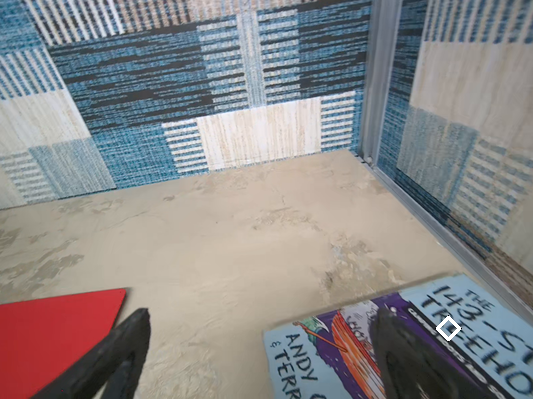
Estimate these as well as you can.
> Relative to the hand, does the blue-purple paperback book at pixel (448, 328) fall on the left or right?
Right.
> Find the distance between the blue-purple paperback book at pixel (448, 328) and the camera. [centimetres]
Around 17.7 cm.
